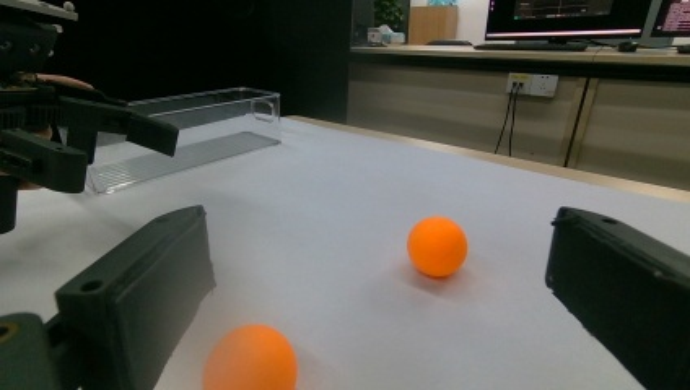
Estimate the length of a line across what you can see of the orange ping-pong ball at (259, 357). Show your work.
True size ≈ 3.6 cm
Endpoints: (209, 357), (295, 357)
Size in pixels = 295 − 209 = 86 px
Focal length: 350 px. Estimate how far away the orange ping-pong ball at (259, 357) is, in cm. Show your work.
Distance from the camera = focal length × true size ÷ size in pixels = 350 × 3.6 ÷ 86 = 14.7 cm
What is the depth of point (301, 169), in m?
0.429
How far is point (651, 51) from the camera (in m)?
1.178
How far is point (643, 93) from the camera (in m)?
1.107
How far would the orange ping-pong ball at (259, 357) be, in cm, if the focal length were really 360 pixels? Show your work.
Distance from the camera = focal length × true size ÷ size in pixels = 360 × 3.6 ÷ 86 = 15.1 cm
